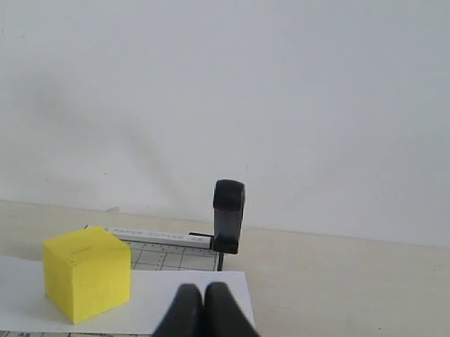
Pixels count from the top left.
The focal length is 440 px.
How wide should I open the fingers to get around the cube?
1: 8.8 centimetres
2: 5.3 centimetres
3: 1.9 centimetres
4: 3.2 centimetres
1
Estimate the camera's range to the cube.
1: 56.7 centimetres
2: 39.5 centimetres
2
